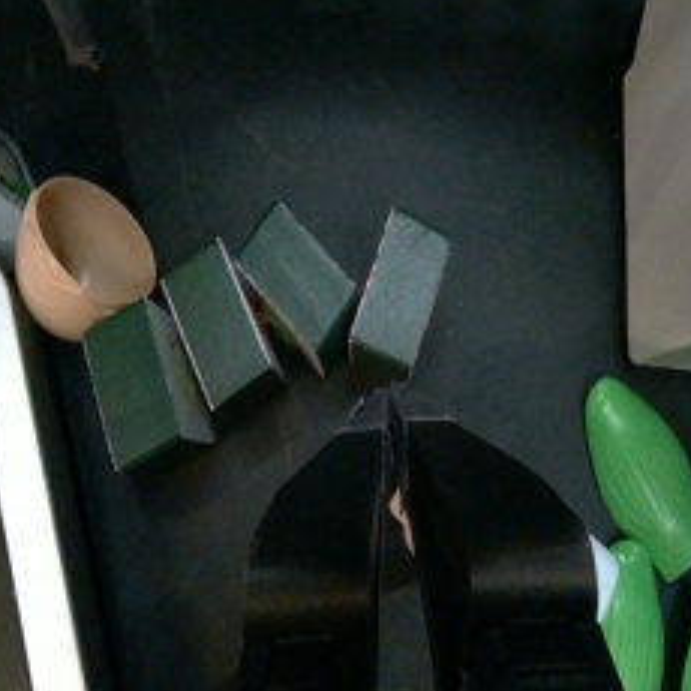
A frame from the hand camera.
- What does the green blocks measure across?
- 0.022m
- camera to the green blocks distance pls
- 0.146m
